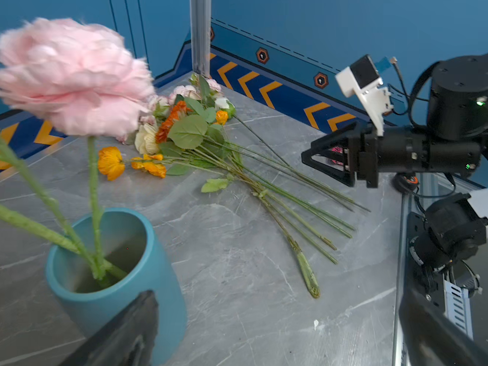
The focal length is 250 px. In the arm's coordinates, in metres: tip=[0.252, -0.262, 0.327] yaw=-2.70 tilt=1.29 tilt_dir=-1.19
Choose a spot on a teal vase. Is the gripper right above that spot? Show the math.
Teal vase: pixel (164, 290)
Going straight down, the gripper lands: below the image
Gap right in the image ≈ -0.076 m
Gap up in the image ≈ 0.061 m
Image right, in the arm's axes = (cos(yaw), sin(yaw)) = (cos(-2.70), sin(-2.70)) = (-0.904, -0.427)
Image up, in the arm's axes = (-sin(yaw), cos(yaw)) = (0.427, -0.904)
Move = gap right × image right + gap up × image up = -0.076 × (-0.904, -0.427) + 0.061 × (0.427, -0.904) = (0.095, -0.023) m
Goal = tip + move = (0.252, -0.262) + (0.095, -0.023) = (0.347, -0.285) m
Distance to move = √(0.095² + (-0.023)²) = 0.098 m
Lined up (within 0.02 m)? 0.098 ≥ 0.02, so no
